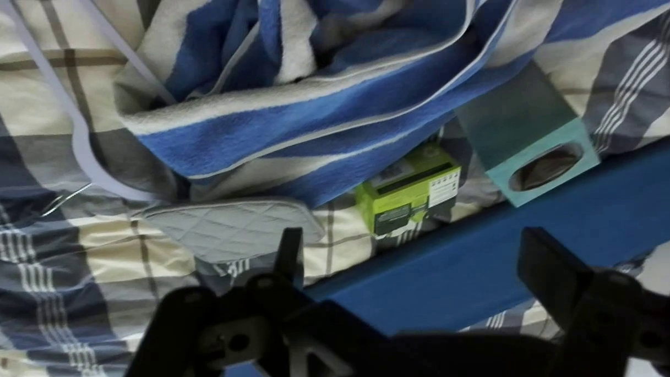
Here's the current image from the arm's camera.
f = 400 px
1. Let me know the depth of the point at 262,285. A rough figure will do.
4 inches
2. camera to the point at 268,331 longer than camera to the point at 501,93? Yes or no?
no
3. Distance of the point at 451,35 relative to the point at 501,93? A rough figure will do.
6 inches
4. What's the distance to the point at 21,335 from the camera position? A rough figure will do.
26 inches
5. how far away is the point at 451,35 from the camera in this shot
A rough figure will do.
15 inches
6. Tell me if the point at 436,194 is nearer to the camera than 10 inches. Yes or no?
no
7. Depth to the point at 434,162, please. A rough figure will do.
23 inches
